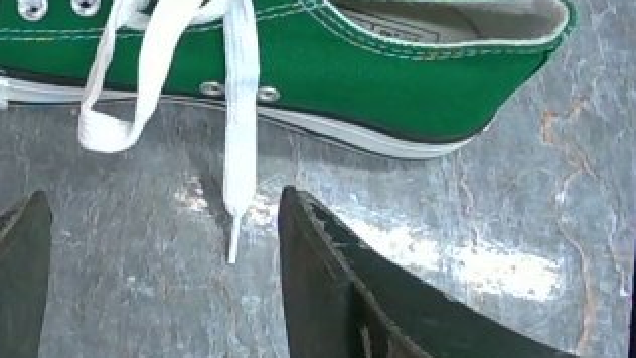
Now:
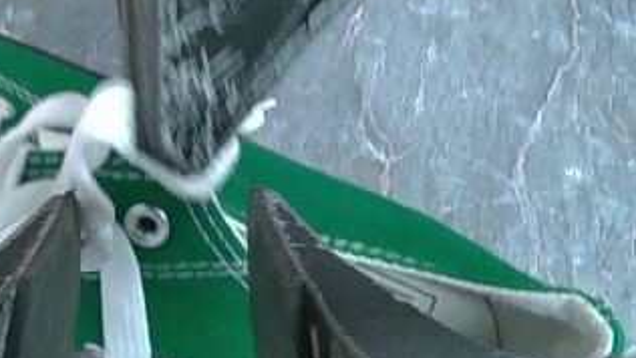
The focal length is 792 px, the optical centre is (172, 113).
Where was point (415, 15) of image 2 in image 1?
out of view
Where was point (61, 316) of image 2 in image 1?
on the gripper
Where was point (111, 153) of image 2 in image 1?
out of view
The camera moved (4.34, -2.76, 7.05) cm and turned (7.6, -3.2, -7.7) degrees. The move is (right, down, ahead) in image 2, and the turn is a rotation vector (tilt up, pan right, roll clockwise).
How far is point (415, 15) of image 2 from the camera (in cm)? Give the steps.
Match in image 1: out of view, so can't triangulate
Estimated depth ≈ 28.3 cm
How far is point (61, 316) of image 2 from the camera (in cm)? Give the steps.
Match in image 1: it moves with the camera, so can't triangulate
Estimated depth ≈ 11.8 cm
